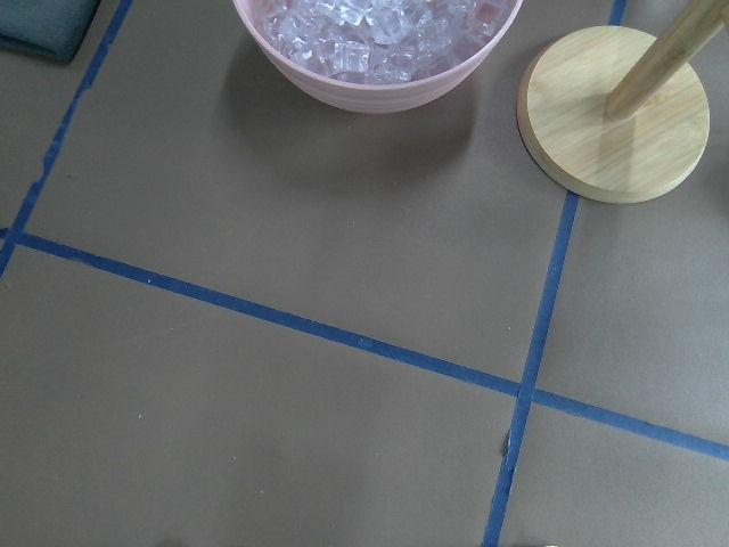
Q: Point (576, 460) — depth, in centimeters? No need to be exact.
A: 37 centimeters
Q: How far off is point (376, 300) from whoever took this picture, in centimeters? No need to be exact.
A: 39 centimeters
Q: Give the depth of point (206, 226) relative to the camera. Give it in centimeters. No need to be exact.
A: 40 centimeters
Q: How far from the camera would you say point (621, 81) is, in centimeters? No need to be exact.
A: 40 centimeters
